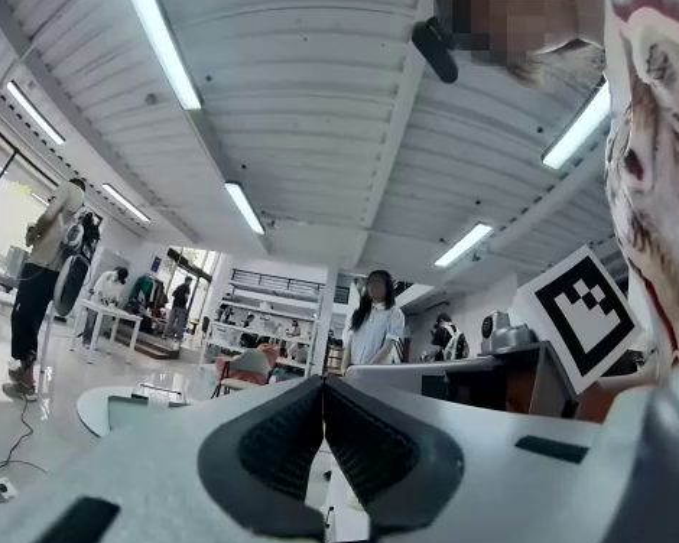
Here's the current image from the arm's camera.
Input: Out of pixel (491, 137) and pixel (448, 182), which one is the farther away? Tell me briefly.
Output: Of pixel (491, 137) and pixel (448, 182), the one sitting further away is pixel (448, 182).
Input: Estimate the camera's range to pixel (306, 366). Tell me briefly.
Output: The range from the camera to pixel (306, 366) is 363 centimetres.
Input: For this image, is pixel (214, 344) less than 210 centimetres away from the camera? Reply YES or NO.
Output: NO
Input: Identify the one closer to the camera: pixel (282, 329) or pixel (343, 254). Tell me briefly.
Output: Looking at pixel (282, 329) and pixel (343, 254), the camera sits closer to pixel (282, 329).
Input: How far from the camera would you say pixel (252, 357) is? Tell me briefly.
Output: Pixel (252, 357) has a depth from the camera of 232 centimetres.
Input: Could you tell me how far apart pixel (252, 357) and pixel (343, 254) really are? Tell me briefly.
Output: Straight-line distance, pixel (252, 357) to pixel (343, 254): 293 centimetres.
